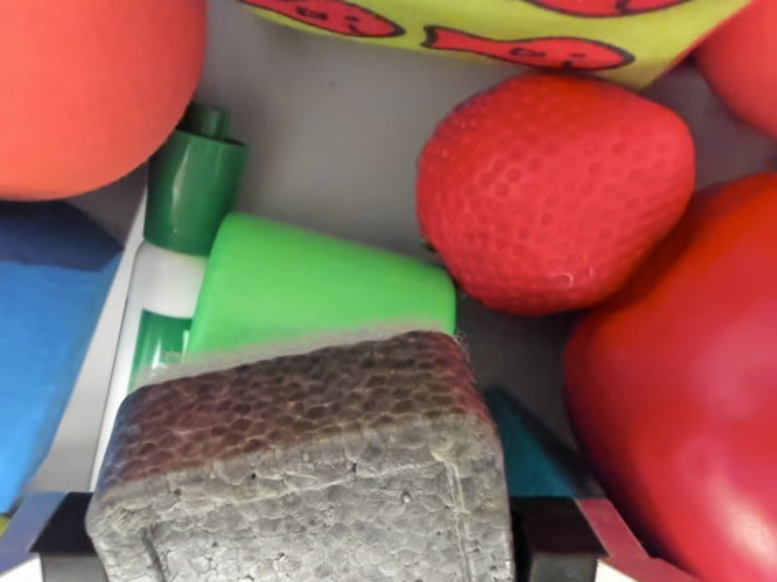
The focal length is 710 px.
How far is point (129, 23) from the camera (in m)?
0.097
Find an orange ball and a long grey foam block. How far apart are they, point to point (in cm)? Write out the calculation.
Orange ball: at (44, 99), depth ≈ 9.6 cm
Long grey foam block: at (305, 504), depth ≈ 8.5 cm
Difference across the image ≈ 6.4 cm
Depth difference = 9.6 - 8.5 = 1.1 cm
Total distance = √(difference across the image² + depth difference²) = √(6.4² + 1.1²) = 6.5 cm
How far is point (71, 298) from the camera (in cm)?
11.9
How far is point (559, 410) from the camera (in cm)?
16.5
